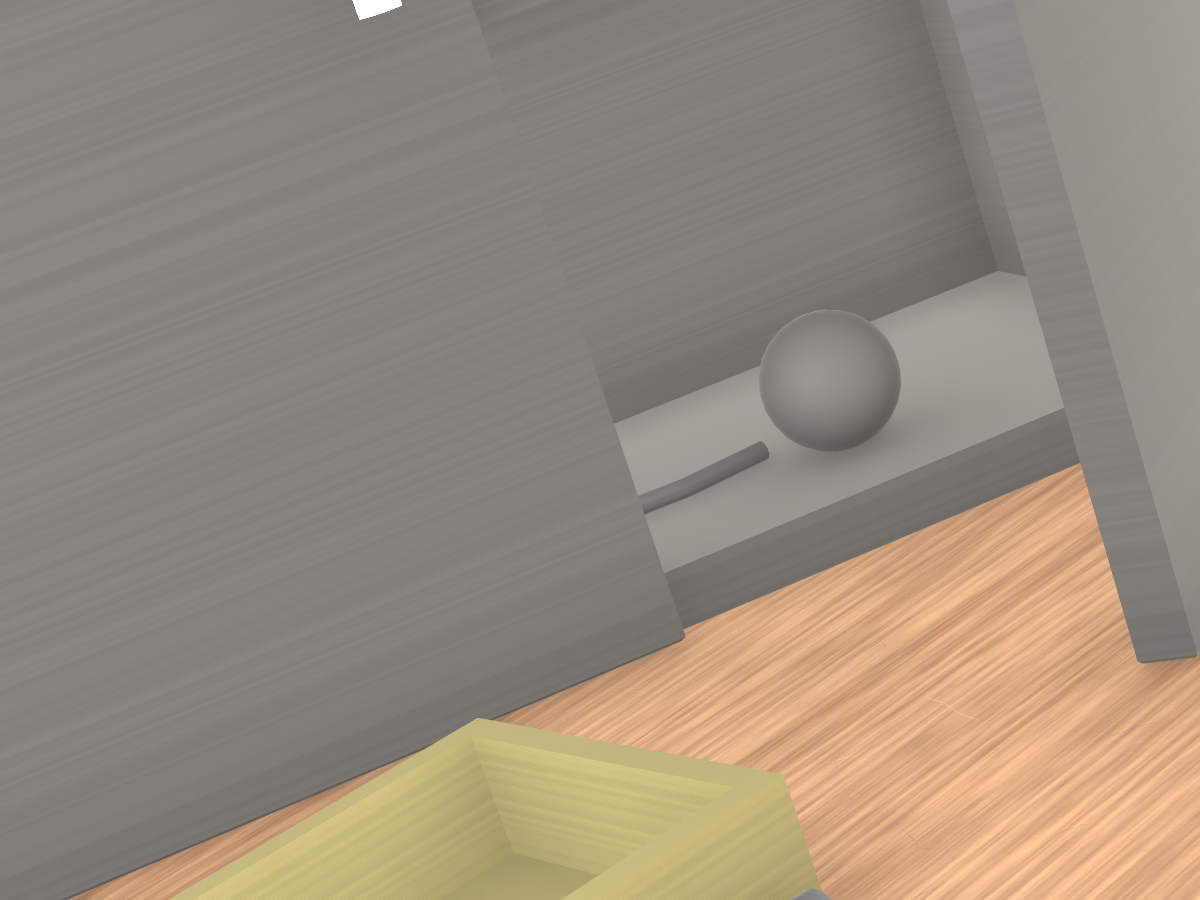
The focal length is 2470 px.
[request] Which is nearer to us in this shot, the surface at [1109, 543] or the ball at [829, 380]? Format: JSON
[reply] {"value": "surface at [1109, 543]"}
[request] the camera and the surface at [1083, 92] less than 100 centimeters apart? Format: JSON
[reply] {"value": true}
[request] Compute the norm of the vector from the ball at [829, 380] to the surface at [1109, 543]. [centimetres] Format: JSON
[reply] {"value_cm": 18.0}
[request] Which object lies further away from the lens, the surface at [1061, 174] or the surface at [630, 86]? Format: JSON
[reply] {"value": "surface at [630, 86]"}
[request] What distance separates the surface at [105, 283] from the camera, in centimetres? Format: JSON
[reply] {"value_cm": 62.1}
